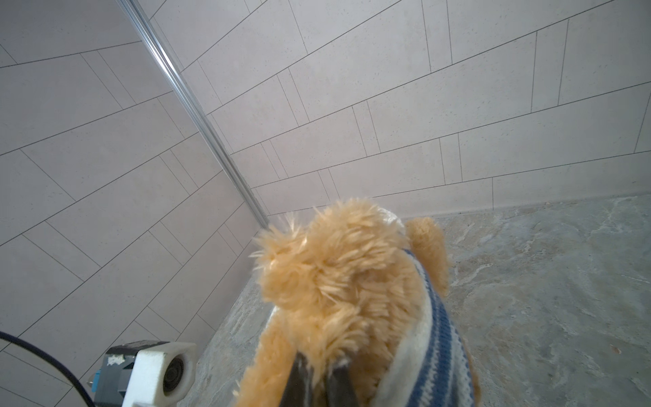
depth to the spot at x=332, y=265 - 0.085 meters
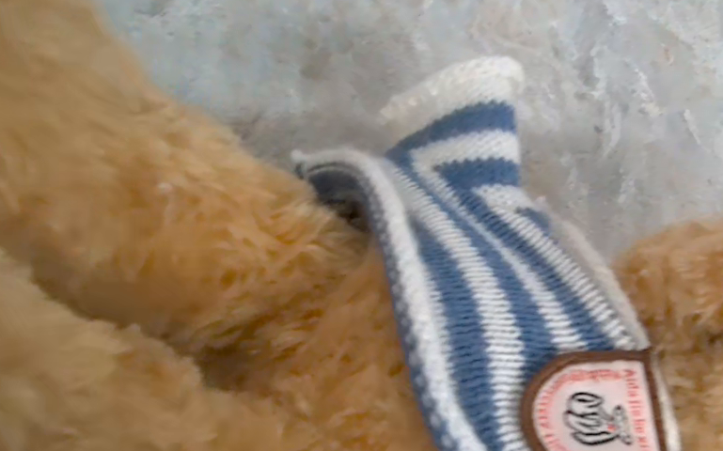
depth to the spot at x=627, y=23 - 0.359 meters
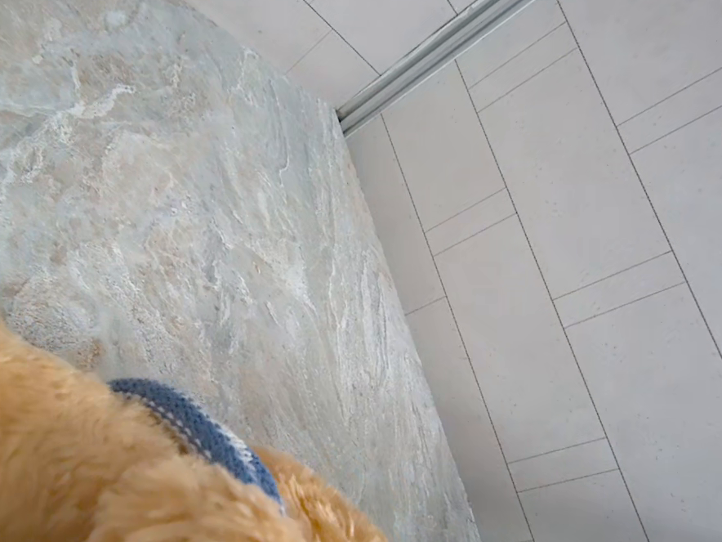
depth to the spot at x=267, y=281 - 0.525 meters
